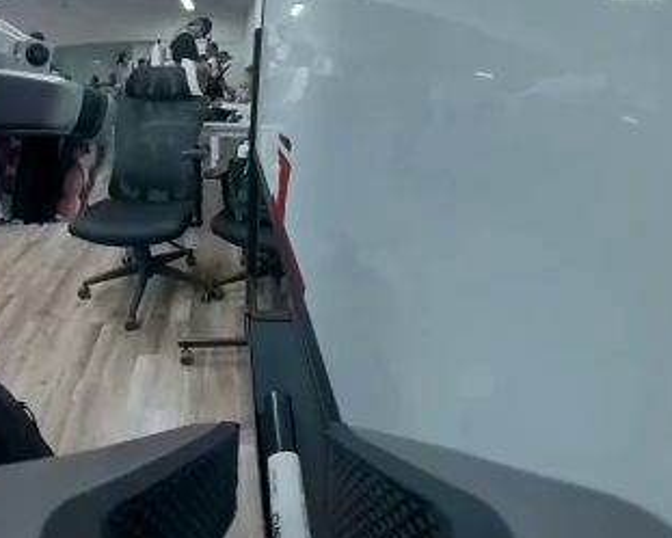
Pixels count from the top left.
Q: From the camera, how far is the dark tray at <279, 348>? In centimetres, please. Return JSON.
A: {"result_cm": 25}
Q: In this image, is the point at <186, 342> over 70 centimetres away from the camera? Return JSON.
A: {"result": true}
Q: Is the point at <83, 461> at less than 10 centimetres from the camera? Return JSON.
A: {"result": true}
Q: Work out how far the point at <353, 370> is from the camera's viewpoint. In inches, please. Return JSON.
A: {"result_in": 7}
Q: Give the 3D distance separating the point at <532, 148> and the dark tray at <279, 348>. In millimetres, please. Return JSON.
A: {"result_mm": 215}
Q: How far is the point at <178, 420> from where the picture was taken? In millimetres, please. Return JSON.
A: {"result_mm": 986}
